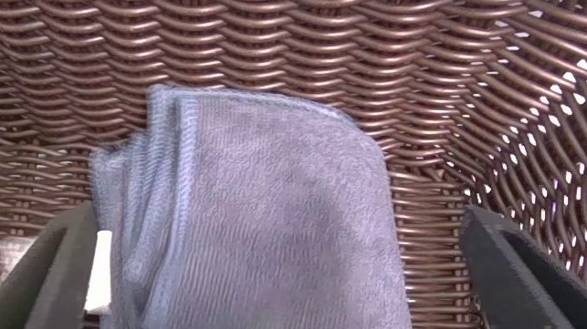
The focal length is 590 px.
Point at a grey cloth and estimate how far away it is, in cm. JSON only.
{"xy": [262, 312], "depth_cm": 18.3}
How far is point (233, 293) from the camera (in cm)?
18.5
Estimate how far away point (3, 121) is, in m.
0.248
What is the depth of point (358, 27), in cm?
18.4
